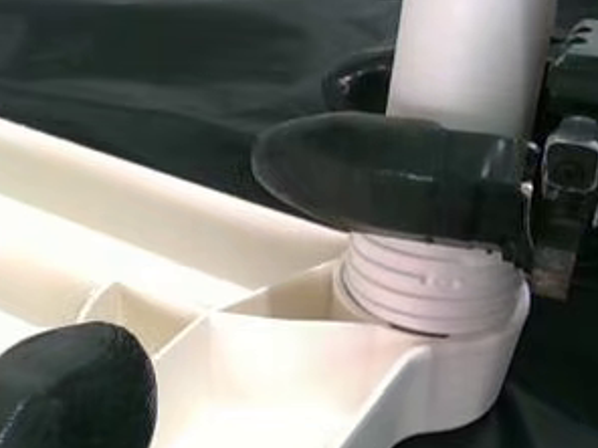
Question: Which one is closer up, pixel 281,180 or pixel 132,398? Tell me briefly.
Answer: Pixel 132,398 is the nearer one.

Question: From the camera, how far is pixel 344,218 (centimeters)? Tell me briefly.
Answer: Roughly 20 centimeters.

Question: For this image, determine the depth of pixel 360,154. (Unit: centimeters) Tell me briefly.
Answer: Looks like 19 centimeters.

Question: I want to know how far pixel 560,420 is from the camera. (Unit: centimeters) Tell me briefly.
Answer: That's 22 centimeters.

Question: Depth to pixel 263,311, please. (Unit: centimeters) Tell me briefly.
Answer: 23 centimeters.

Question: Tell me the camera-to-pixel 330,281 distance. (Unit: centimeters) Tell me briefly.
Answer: About 23 centimeters.

